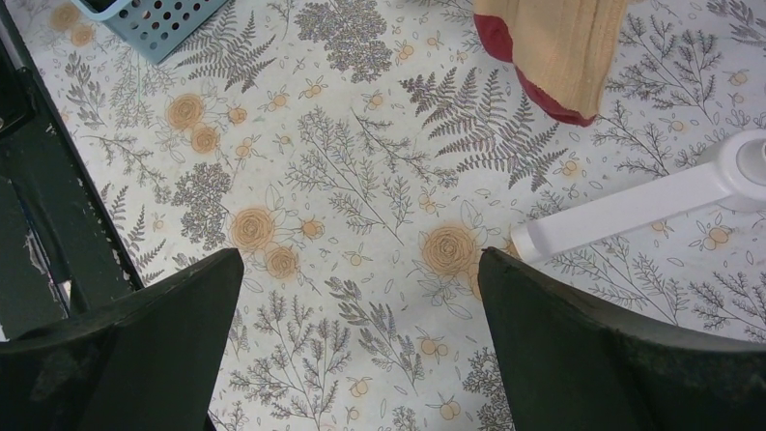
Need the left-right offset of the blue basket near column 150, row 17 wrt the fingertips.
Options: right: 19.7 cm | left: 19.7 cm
left: 19.7 cm
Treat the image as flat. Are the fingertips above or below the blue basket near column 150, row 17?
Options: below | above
below
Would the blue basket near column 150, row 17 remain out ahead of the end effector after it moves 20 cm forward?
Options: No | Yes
Yes
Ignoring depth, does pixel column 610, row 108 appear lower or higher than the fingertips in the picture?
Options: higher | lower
higher
